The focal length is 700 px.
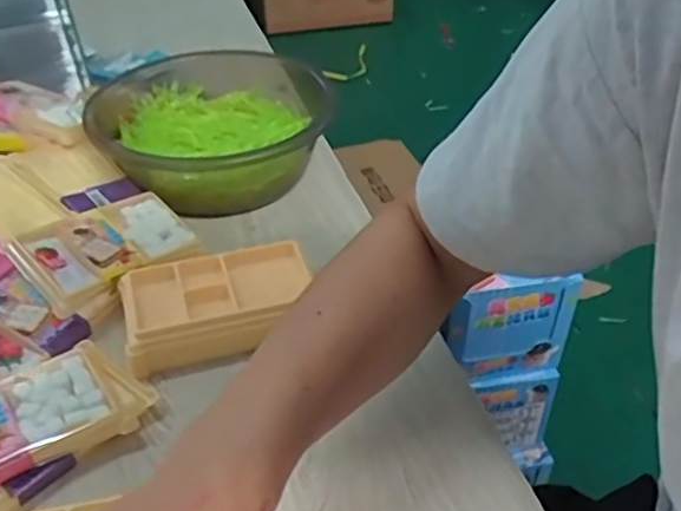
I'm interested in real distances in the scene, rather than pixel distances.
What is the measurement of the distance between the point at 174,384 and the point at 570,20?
0.33 meters

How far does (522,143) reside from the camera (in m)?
0.32

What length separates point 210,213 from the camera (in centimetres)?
63.0

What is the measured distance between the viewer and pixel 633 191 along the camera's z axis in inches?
11.74

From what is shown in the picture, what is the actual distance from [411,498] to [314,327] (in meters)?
0.13

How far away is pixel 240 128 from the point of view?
692 mm

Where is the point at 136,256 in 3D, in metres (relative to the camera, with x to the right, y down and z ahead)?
(-0.156, 0.001, 0.536)

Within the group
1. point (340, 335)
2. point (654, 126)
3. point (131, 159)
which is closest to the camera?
point (654, 126)

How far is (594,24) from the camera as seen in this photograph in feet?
0.90

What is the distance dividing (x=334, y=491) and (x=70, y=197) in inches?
13.36

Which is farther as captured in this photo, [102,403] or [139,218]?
[139,218]

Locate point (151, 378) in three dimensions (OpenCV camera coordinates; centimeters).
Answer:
(-13.0, 8.5, 47.9)

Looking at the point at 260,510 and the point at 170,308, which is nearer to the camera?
the point at 260,510

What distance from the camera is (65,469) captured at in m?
0.41

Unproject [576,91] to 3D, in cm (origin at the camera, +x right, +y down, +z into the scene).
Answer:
(9.6, -6.6, 28.8)

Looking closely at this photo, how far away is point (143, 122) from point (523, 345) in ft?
1.52

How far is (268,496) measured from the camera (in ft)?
0.92

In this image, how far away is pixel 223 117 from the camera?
724mm

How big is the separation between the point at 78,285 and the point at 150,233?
0.242 ft

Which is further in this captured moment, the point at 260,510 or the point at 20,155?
the point at 20,155

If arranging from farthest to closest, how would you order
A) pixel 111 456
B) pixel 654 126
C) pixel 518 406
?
pixel 518 406 > pixel 111 456 > pixel 654 126

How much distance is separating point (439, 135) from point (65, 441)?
230.6cm

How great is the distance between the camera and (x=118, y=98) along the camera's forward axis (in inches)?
27.18
